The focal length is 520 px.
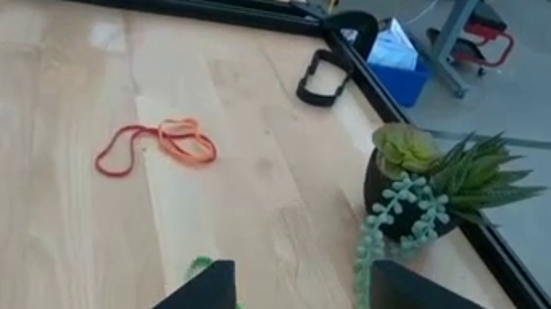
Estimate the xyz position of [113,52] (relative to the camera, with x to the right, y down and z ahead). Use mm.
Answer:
(-182, -114, 587)

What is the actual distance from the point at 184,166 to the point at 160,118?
2.91 inches

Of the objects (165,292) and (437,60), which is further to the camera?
(437,60)

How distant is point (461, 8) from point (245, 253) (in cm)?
292.4

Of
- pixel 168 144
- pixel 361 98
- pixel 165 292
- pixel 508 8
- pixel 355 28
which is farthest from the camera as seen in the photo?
pixel 508 8

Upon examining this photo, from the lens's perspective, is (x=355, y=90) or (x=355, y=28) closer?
(x=355, y=90)

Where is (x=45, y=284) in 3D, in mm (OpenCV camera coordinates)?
(-150, 84, 327)

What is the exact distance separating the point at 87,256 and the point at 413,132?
0.289 m

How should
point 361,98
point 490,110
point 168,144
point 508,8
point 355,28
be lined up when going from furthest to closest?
point 508,8 > point 490,110 > point 355,28 > point 361,98 > point 168,144

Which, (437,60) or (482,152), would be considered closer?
(482,152)

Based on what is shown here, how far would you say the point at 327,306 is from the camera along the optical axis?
0.384 metres

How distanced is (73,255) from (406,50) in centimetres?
237.1

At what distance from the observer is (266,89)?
2.025 ft

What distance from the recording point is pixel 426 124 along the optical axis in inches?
100.50

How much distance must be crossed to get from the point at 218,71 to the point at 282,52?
0.406 feet

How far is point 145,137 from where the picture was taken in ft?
1.578

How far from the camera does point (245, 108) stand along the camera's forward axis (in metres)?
0.572

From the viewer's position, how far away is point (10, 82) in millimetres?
486

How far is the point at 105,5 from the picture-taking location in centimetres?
66.8

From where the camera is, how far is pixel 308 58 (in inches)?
28.28

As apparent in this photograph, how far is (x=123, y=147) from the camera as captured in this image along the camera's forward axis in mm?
461

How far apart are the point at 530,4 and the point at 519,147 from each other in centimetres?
288.8

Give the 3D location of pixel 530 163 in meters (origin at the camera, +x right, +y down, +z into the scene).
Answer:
(1.213, 0.046, 2.542)
